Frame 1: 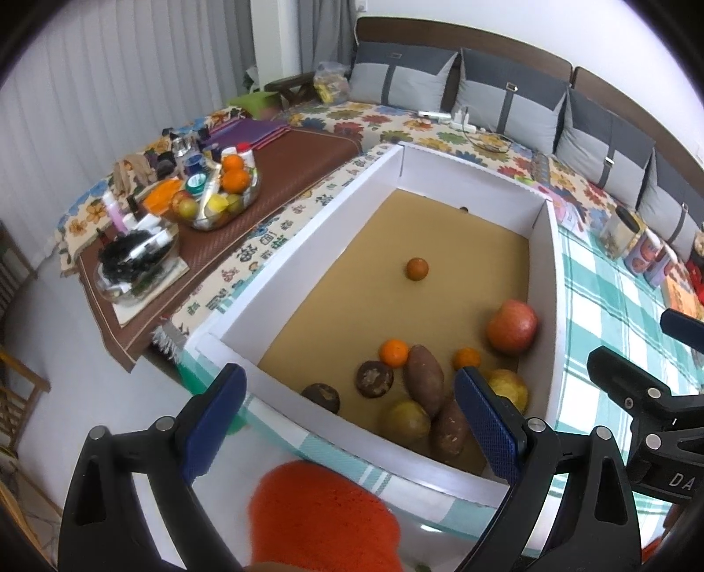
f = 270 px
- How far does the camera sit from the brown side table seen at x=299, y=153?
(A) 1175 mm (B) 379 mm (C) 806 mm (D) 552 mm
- (C) 806 mm
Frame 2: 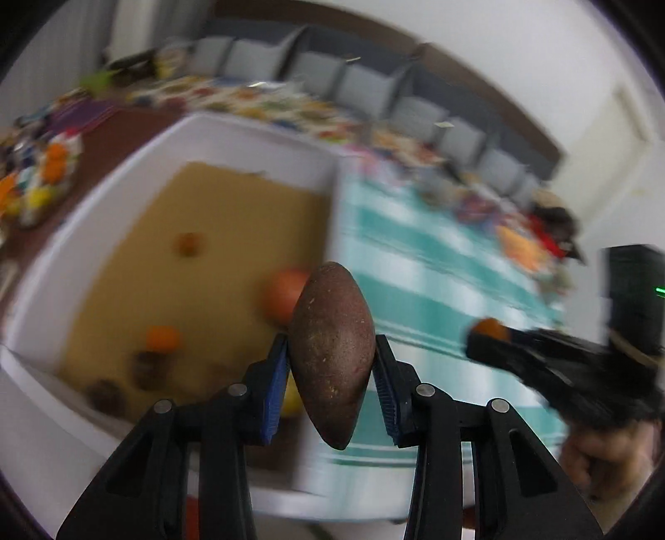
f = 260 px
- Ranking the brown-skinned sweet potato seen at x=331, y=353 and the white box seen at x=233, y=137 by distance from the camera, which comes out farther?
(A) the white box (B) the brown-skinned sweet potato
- (A) the white box
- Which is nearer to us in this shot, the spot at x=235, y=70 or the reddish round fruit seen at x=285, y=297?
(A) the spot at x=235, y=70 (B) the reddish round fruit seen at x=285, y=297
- (B) the reddish round fruit seen at x=285, y=297
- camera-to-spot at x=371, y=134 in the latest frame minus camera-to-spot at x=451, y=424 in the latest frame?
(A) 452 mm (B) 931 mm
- (B) 931 mm
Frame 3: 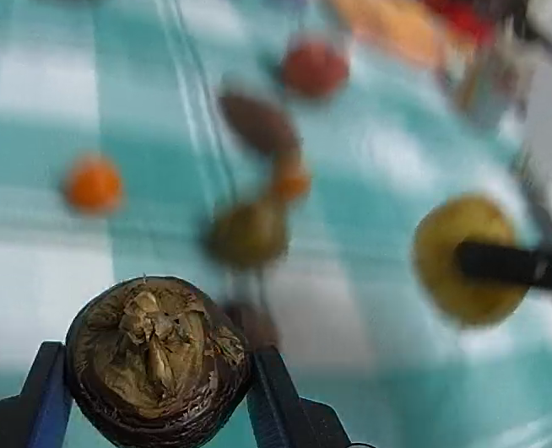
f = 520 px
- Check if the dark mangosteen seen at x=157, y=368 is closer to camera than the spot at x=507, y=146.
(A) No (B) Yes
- (B) Yes
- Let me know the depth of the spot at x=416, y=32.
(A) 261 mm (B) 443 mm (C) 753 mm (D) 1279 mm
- (C) 753 mm
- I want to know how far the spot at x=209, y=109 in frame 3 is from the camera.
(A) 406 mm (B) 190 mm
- (A) 406 mm
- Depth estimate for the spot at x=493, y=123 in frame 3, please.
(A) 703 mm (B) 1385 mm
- (A) 703 mm
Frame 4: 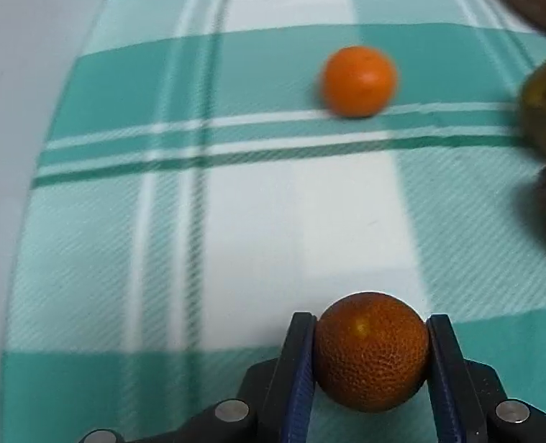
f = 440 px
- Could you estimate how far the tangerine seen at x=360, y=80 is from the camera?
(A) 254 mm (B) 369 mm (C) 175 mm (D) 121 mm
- (C) 175 mm
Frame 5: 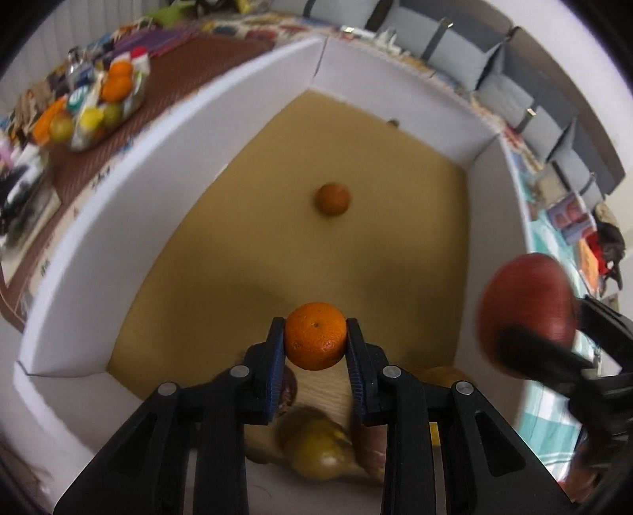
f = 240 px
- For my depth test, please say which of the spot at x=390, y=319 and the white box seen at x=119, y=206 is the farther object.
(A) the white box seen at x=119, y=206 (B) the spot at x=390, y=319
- (B) the spot at x=390, y=319
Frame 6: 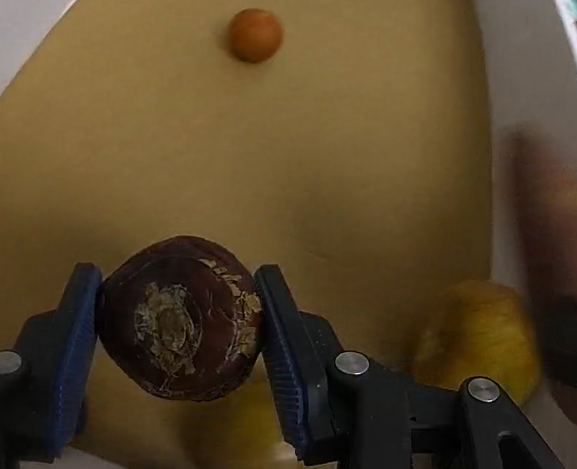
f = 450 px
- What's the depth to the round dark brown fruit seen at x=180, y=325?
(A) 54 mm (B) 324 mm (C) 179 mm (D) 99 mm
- (D) 99 mm
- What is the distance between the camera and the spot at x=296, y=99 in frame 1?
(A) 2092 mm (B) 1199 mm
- (B) 1199 mm
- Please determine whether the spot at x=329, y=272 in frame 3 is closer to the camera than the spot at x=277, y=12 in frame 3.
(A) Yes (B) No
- (A) Yes
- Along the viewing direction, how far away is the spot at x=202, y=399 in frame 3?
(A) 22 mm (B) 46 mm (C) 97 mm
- (C) 97 mm
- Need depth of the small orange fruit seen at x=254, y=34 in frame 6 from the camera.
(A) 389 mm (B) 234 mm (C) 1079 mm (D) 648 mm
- (B) 234 mm
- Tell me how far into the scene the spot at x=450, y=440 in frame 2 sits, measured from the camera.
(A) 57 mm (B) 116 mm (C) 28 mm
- (A) 57 mm
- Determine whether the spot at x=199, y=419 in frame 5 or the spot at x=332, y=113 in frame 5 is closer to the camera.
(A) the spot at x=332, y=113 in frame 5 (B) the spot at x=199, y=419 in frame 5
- (B) the spot at x=199, y=419 in frame 5
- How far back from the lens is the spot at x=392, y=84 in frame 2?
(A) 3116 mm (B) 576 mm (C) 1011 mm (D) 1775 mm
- (C) 1011 mm
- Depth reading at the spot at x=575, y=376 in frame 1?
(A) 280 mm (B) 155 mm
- (A) 280 mm
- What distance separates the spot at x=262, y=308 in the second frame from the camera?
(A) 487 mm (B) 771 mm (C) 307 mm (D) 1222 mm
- (C) 307 mm
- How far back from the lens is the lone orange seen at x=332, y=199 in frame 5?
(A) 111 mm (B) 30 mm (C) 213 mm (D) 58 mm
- (C) 213 mm
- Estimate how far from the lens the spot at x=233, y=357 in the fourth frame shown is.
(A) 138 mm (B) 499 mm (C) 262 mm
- (A) 138 mm
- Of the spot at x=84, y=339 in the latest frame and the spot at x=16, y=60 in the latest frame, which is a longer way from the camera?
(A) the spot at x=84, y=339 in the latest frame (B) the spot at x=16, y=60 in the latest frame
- (B) the spot at x=16, y=60 in the latest frame
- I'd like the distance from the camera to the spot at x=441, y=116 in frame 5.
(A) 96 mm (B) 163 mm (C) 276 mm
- (C) 276 mm
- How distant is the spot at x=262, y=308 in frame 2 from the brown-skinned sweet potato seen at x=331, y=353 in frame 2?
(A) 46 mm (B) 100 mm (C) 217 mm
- (C) 217 mm
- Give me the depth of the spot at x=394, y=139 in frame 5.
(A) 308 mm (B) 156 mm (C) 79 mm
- (A) 308 mm
